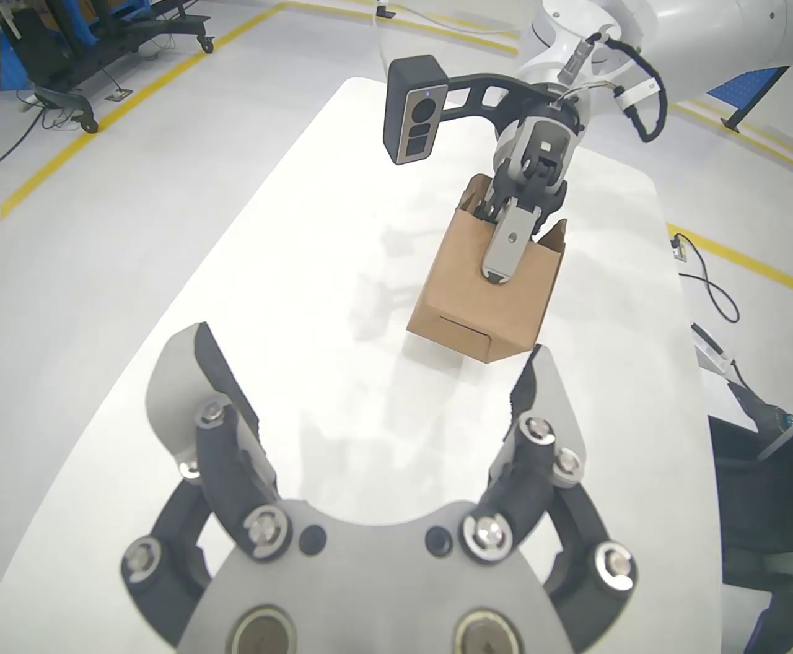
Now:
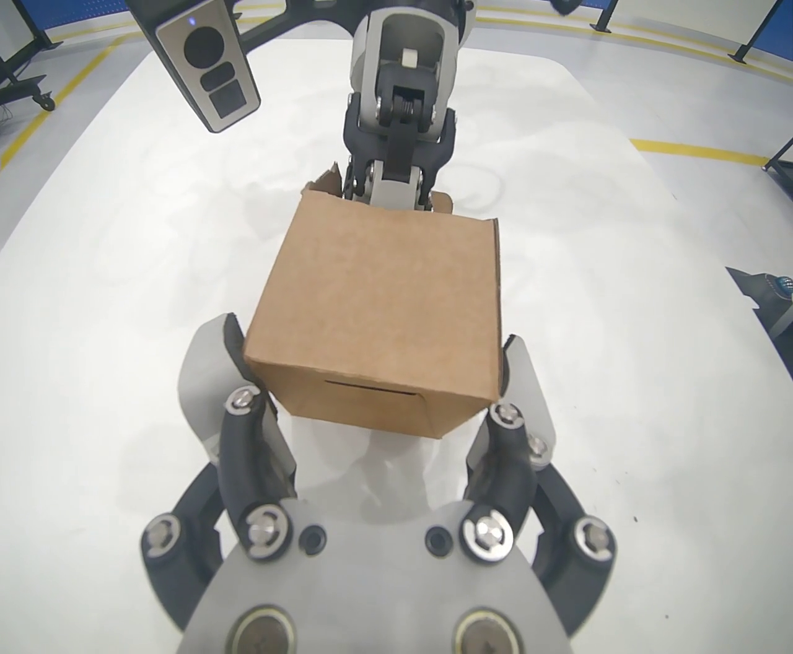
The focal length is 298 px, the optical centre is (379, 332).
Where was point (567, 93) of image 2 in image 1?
[643, 209]
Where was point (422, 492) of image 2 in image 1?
[458, 418]
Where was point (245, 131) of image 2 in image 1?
[406, 176]
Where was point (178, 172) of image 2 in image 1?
[361, 193]
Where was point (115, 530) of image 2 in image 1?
[306, 380]
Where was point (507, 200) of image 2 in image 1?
[562, 280]
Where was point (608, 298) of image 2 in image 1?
[602, 363]
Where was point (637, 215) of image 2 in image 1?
[650, 318]
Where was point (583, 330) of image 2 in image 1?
[577, 375]
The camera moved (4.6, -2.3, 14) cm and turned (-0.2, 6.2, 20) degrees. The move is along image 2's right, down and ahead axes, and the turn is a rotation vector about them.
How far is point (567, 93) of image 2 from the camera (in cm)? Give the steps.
Match in image 1: (643, 209)
Lens distortion: too large to triangulate
Depth by eye ≈ 36.3 cm
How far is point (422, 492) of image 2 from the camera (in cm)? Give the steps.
Match in image 1: (458, 418)
Lens distortion: small
With the camera's turn undone = (458, 418) rotated by (0.2, -6.2, -20) degrees = (448, 389)
Disparity in y = 389 − 492 = -103 px
Pixels from centre = 389 − 332 = 57 px
Depth = (focal length × move down − pixels from centre × move ahead) / disparity = (298 × (-2.3) − 57 × 14) / (-103) = (-685.4 − 798) / (-103) = -1483.4 / (-103) = 14.4 cm
